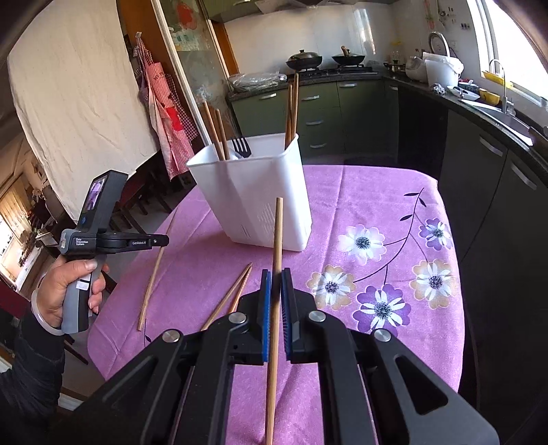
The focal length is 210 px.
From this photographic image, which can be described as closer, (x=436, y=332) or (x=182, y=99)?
(x=436, y=332)

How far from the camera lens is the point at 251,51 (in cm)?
156.3

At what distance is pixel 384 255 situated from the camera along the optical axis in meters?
0.262

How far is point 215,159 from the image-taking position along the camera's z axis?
29.3 cm

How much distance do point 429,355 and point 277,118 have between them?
1.793 m

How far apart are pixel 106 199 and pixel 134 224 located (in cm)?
171.0

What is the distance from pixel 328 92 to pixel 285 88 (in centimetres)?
34.3

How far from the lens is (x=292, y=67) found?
1.463m

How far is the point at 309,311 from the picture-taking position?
0.089 metres

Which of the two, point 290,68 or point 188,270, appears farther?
point 290,68

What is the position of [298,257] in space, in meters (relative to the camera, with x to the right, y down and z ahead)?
(0.038, 0.045, 0.302)

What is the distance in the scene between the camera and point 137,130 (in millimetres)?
981

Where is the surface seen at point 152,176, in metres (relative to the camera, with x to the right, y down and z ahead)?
(-1.167, -0.482, 1.790)

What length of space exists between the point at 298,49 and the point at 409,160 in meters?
1.472

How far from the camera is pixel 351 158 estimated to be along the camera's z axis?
5.761 feet

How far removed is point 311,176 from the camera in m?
0.444

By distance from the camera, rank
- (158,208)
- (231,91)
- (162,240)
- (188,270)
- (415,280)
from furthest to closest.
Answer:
(158,208), (231,91), (188,270), (162,240), (415,280)

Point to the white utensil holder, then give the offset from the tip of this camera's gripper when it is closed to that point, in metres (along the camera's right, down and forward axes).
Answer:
[260, 202], offset (-0.016, -0.065, 0.125)
